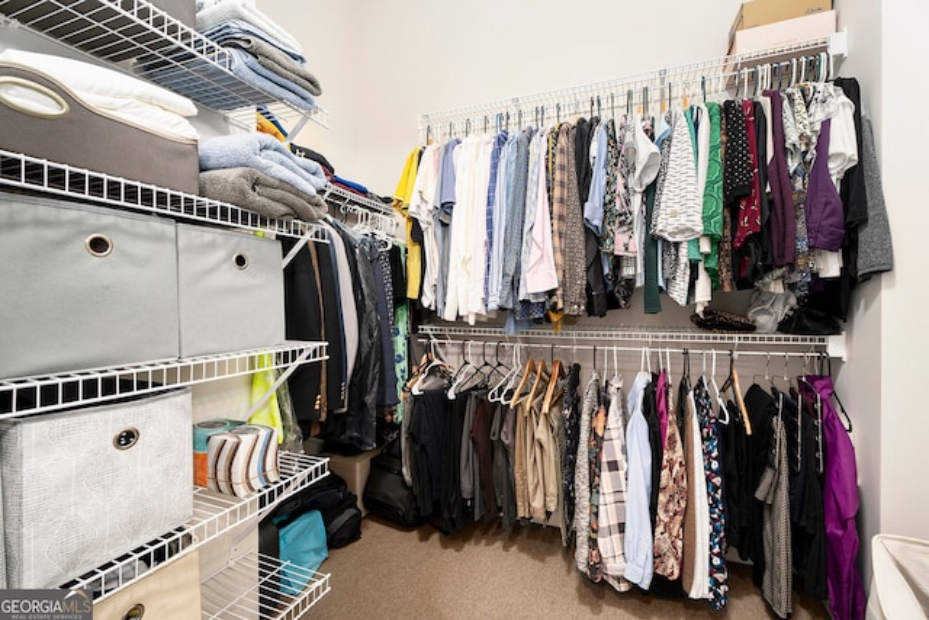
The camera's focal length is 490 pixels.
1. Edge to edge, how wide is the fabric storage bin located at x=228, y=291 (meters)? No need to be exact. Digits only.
0.30
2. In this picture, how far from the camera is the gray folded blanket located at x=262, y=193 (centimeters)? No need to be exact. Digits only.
120
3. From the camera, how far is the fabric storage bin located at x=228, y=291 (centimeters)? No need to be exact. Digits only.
118
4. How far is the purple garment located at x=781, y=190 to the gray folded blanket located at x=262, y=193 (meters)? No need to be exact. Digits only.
1.70
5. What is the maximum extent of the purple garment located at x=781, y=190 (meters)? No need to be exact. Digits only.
0.61
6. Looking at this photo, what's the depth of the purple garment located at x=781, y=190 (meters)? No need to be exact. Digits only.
1.71
